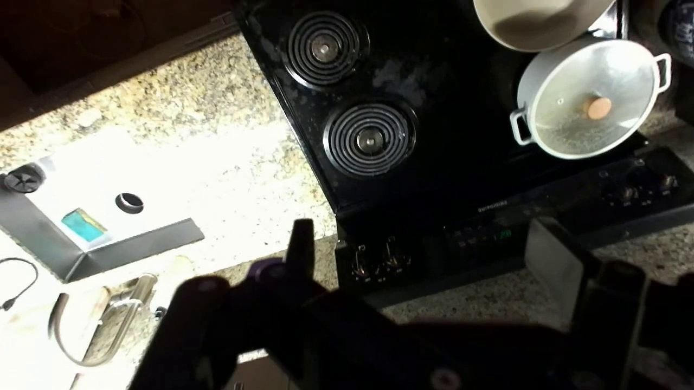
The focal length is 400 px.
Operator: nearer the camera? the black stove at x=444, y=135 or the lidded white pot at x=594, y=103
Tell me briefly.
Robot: The lidded white pot sits closer.
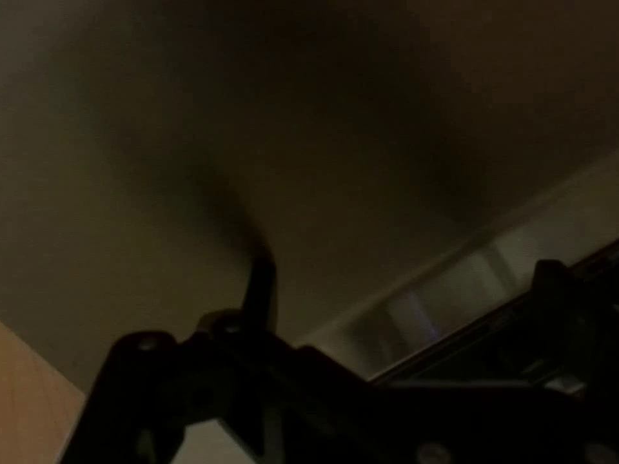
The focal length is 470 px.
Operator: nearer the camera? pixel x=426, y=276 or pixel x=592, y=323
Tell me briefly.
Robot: Pixel x=592, y=323 sits closer.
